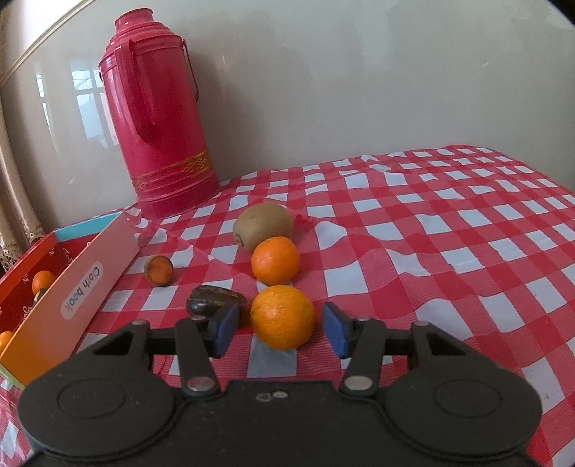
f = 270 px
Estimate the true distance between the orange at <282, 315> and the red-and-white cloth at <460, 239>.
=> Going straight from the orange at <282, 315> to the red-and-white cloth at <460, 239> covers 7.2 inches.
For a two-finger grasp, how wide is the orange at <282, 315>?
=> The real width of the orange at <282, 315> is roughly 1.4 inches.
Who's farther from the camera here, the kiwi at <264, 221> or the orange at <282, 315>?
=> Of the kiwi at <264, 221> and the orange at <282, 315>, the more distant from the viewpoint is the kiwi.
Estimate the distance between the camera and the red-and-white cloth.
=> The distance from the camera to the red-and-white cloth comes out to 8.2 inches.
